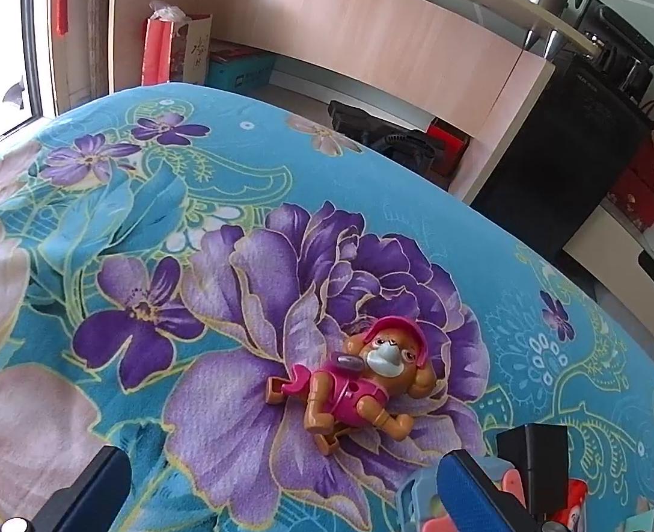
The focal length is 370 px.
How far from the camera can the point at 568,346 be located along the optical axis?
0.256m

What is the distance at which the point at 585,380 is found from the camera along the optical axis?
240mm

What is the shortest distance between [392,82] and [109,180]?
1216mm

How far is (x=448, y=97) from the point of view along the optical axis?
1.158 metres

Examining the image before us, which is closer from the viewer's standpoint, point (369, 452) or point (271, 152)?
point (369, 452)

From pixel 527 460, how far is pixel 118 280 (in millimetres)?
234

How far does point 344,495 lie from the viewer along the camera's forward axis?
0.461ft

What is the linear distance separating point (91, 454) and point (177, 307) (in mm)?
84

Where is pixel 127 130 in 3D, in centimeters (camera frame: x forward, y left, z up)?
(27.1, 16.4, 12.6)

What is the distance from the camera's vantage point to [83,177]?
8.53 inches

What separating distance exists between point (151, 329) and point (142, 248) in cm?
5.3

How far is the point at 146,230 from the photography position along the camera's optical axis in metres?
0.201

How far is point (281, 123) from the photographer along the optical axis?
337mm

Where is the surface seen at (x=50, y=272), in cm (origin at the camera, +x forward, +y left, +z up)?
(15.1, 14.0, 0.4)

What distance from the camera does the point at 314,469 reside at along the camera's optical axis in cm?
14.5

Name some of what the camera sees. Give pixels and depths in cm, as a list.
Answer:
- toy dog (353, 387): 15.5 cm

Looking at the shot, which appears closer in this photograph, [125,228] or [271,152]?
[125,228]

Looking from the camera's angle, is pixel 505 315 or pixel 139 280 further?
pixel 505 315
